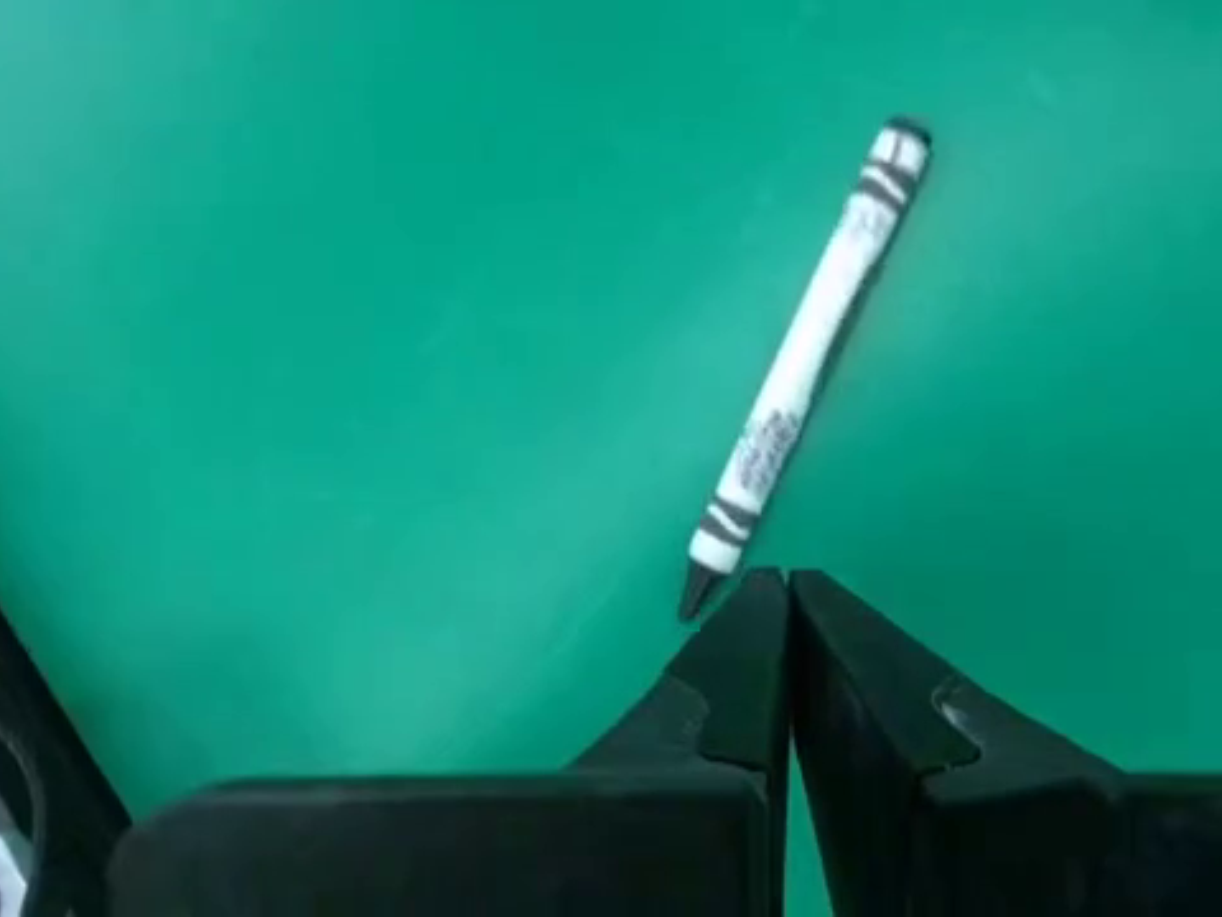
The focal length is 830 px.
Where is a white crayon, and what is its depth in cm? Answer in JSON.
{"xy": [800, 373], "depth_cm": 14.4}
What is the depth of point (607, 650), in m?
0.155
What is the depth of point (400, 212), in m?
0.160
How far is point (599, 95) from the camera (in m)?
0.152
